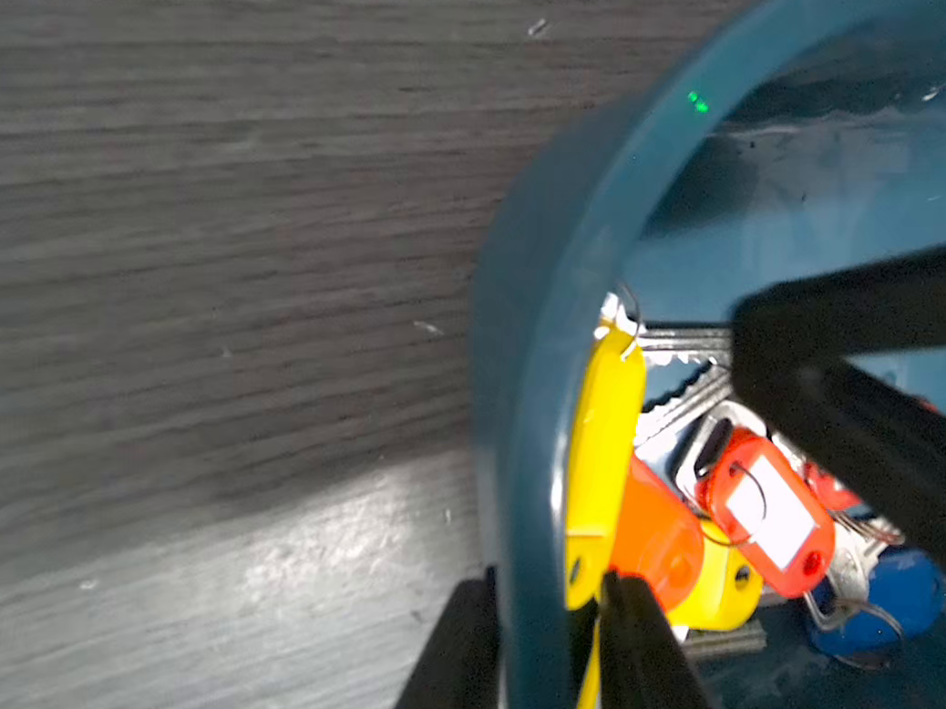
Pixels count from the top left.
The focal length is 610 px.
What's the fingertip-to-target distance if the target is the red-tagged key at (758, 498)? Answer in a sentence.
Measured from the fingertips, the red-tagged key at (758, 498) is 57 mm away.
